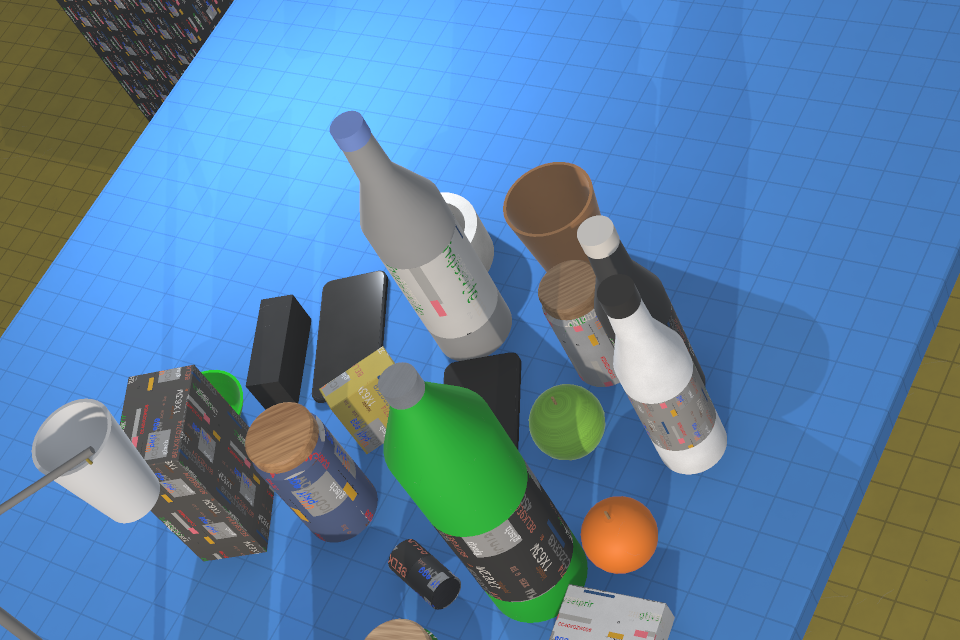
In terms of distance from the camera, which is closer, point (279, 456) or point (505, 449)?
point (505, 449)

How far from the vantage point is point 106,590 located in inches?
62.91

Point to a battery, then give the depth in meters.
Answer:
(424, 574), 1.442 meters

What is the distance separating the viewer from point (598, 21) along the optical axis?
5.911ft

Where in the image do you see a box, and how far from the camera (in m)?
[361,400], 1.529 m

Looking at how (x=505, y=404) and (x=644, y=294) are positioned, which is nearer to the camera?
(x=644, y=294)

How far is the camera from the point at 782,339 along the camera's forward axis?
4.886 ft

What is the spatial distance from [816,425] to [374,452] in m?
0.411

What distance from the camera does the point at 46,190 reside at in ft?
11.149

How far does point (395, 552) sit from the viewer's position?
1466 millimetres

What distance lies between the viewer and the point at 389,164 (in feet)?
4.693

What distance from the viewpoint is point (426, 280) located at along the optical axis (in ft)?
4.921

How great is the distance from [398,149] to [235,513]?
474mm

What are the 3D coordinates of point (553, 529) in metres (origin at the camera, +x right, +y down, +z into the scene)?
(0.059, 0.167, 1.356)

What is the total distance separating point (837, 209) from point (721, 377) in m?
0.199

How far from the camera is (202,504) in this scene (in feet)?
4.883

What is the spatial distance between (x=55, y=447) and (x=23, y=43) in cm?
265.2

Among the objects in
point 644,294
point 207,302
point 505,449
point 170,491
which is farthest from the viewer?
point 207,302

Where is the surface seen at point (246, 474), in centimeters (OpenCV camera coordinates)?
(-21.2, 14.1, 154.5)
